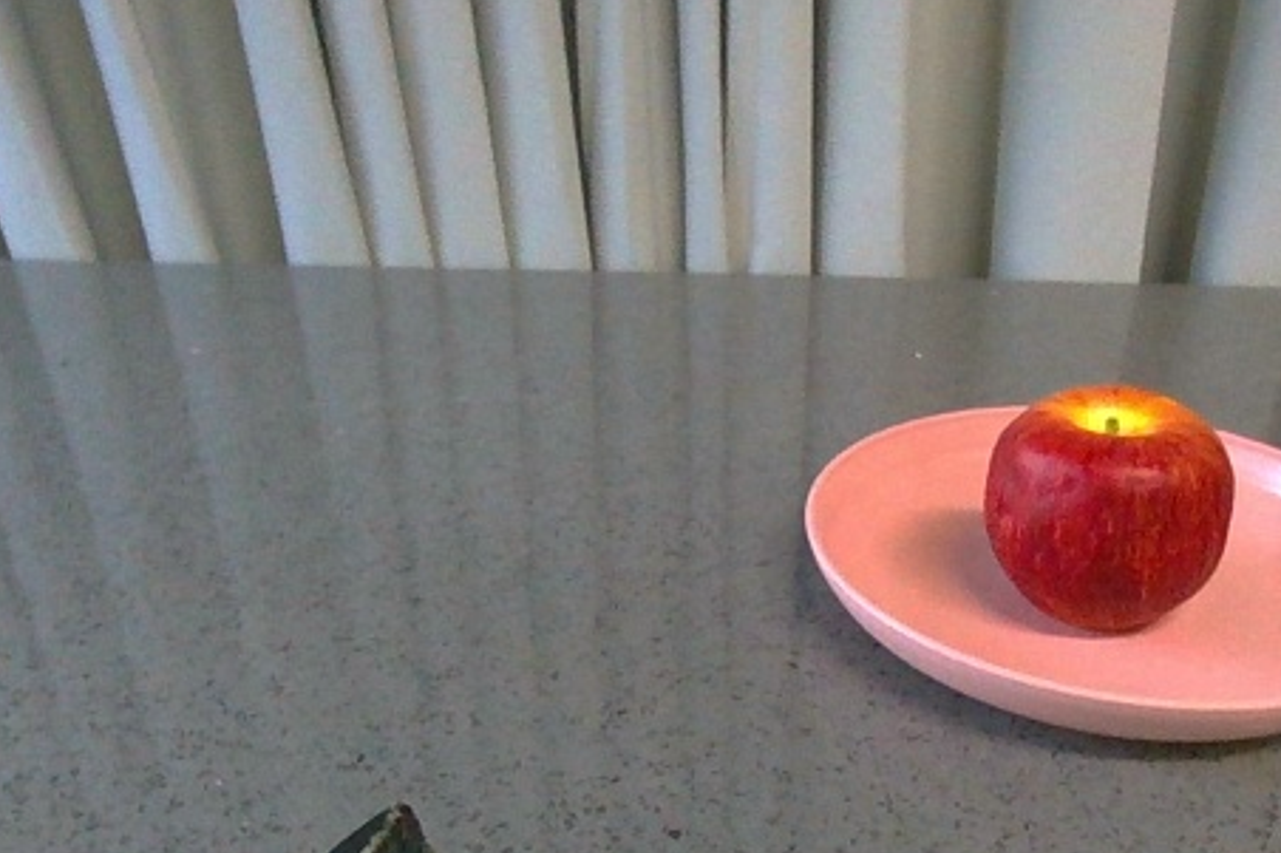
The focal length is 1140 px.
Quick check: width of the apple?
A. 0.04 m B. 0.07 m C. 0.03 m
Answer: B. 0.07 m
